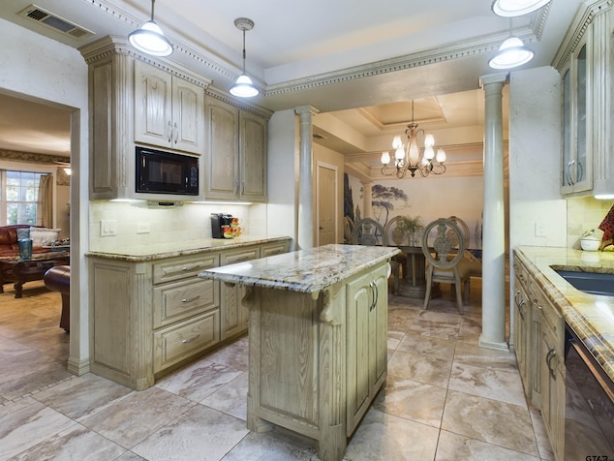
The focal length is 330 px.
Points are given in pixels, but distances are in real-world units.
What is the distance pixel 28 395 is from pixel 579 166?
3.94m

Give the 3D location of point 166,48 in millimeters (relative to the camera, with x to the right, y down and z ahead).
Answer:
(-840, -1083, 1994)

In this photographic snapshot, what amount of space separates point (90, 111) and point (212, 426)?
7.77 ft

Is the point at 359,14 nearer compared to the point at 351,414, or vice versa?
the point at 351,414

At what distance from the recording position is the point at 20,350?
9.72ft

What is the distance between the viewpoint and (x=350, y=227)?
698cm

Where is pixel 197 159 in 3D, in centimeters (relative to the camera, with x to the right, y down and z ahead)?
(-100, -65, 306)

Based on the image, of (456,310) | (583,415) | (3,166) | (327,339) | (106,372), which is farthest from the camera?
(3,166)

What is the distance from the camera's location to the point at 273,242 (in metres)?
3.64

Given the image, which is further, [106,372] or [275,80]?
[275,80]

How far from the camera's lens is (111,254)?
7.74 feet

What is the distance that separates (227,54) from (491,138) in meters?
2.46

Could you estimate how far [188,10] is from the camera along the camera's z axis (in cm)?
245

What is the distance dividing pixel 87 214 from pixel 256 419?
1.92 metres

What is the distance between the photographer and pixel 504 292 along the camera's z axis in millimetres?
2959

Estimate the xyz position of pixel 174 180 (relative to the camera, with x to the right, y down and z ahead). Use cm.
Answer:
(-112, -42, 284)

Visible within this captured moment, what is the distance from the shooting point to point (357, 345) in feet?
5.82

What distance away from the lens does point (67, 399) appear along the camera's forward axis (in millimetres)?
2180

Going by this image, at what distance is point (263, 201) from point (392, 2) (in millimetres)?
2380

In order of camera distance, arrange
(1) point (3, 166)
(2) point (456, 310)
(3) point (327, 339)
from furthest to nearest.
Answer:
1. (1) point (3, 166)
2. (2) point (456, 310)
3. (3) point (327, 339)

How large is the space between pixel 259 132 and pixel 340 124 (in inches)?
76.7

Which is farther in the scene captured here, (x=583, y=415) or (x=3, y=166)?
(x=3, y=166)

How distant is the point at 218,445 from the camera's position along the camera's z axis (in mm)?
1730
